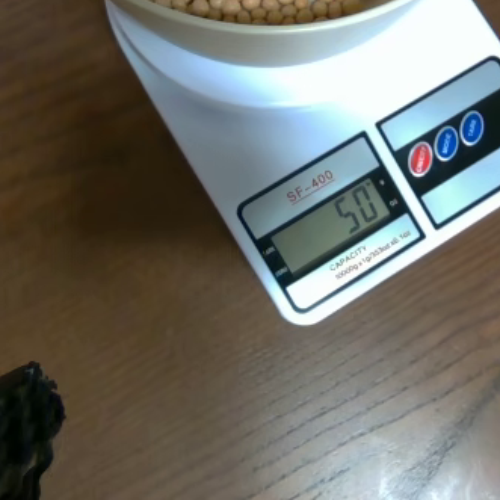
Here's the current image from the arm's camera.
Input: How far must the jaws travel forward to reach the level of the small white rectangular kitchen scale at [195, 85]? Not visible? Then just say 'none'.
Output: about 0.136 metres
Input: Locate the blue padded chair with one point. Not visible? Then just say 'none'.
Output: none
